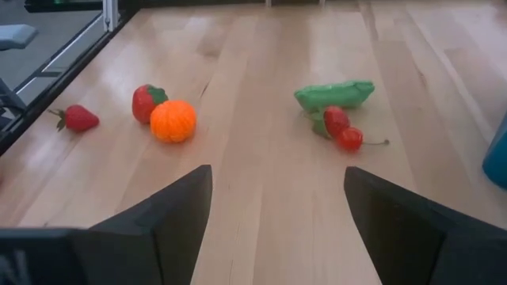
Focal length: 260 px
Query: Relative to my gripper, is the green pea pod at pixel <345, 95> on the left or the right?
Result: right
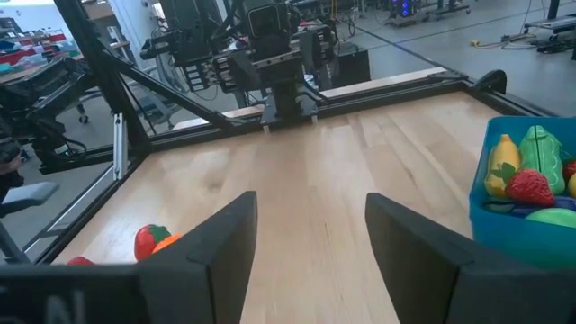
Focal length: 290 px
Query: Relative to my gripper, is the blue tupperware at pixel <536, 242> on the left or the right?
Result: right
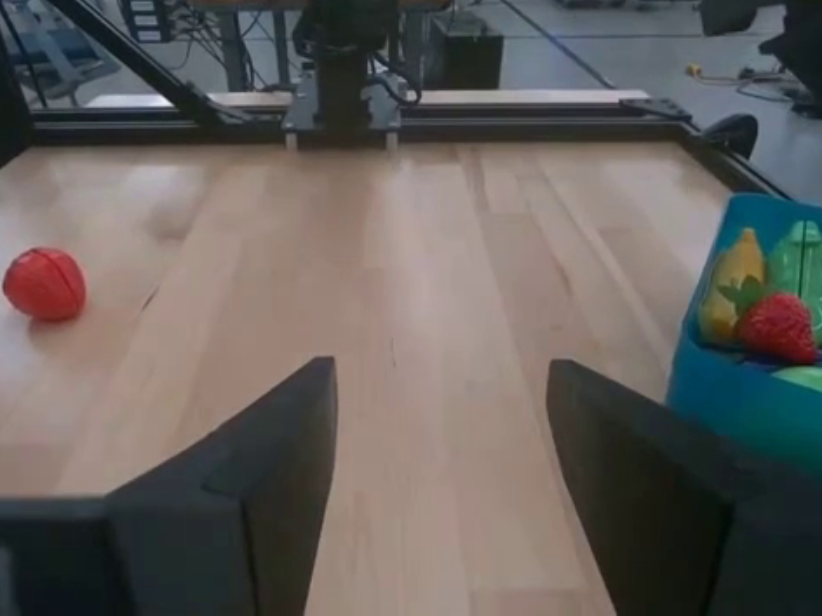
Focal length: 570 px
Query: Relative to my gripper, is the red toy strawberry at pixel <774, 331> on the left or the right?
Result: right
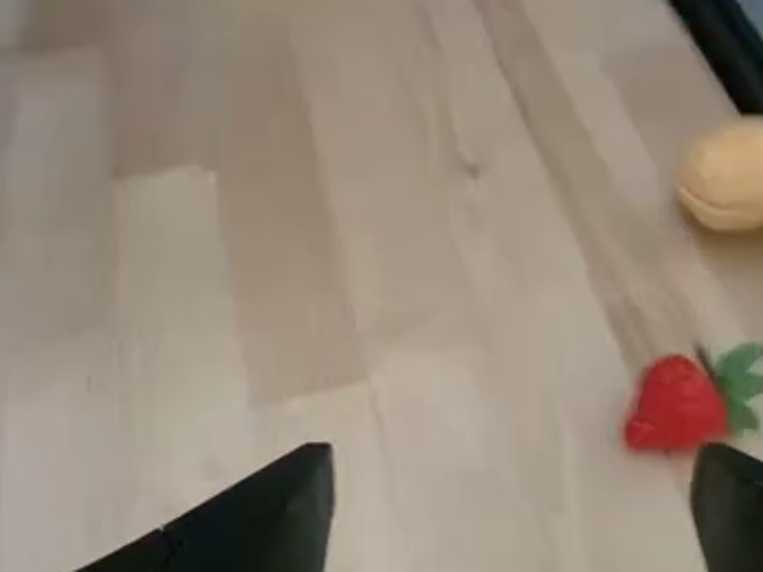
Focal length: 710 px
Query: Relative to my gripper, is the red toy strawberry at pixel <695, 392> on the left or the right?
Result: right
